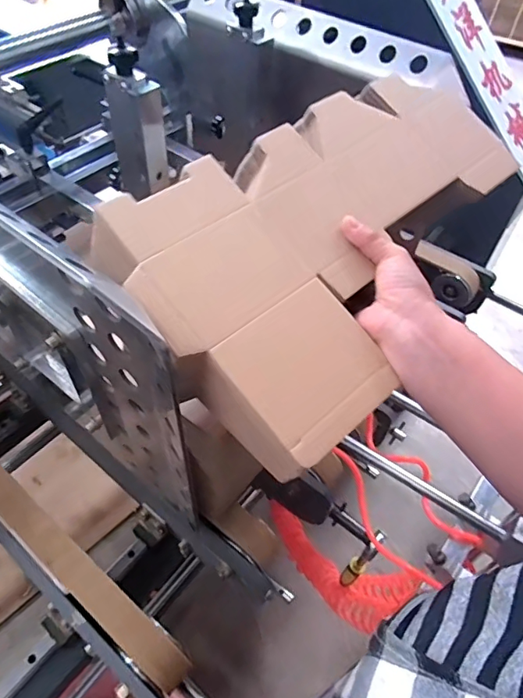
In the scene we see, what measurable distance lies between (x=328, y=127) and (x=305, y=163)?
54mm

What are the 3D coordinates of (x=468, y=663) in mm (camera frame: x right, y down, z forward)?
(99, 151, 239)

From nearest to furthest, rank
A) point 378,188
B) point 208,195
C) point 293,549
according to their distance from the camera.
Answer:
point 208,195 < point 378,188 < point 293,549

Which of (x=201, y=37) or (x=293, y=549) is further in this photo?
(x=293, y=549)

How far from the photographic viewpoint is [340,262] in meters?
0.41

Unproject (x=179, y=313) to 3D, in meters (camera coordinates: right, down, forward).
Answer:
(-0.060, -0.026, 0.350)

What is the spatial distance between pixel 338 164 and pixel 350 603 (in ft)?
2.46

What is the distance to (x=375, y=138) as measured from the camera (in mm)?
470

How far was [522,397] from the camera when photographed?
347 mm

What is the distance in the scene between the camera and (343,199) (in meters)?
0.44

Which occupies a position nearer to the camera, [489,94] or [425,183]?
[425,183]

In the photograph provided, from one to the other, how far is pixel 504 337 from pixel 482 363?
147.1 cm

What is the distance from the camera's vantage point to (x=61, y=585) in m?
0.59

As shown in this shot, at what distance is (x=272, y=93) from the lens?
63.6cm

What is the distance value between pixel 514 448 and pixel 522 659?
6.21 inches

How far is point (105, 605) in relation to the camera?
564 mm

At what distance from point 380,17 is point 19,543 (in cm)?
115.5

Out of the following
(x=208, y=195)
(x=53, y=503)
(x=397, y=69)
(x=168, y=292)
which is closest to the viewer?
(x=168, y=292)

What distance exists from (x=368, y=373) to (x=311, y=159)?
0.654 feet

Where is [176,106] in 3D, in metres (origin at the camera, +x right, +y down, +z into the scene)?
(-0.149, -0.419, 0.838)

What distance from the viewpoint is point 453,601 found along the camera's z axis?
26.4cm

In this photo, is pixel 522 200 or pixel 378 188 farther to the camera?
pixel 522 200

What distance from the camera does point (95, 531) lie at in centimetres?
133.9
